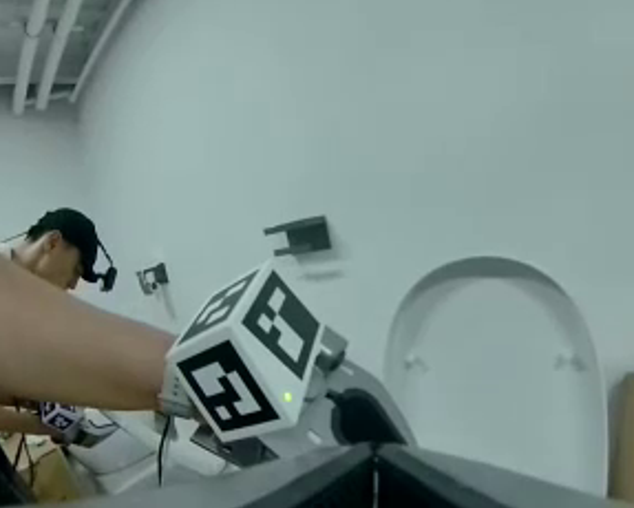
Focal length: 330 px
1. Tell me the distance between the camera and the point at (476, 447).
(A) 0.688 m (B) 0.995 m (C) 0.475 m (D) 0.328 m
C
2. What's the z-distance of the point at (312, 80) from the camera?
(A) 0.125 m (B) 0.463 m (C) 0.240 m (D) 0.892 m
D
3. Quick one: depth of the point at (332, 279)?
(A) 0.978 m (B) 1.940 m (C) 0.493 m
A
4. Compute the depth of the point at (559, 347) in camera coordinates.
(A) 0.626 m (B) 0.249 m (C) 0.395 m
C
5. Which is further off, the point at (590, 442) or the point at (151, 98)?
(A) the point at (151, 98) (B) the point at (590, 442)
A
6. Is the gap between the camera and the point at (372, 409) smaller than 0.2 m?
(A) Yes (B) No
B
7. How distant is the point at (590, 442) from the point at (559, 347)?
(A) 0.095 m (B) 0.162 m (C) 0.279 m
B
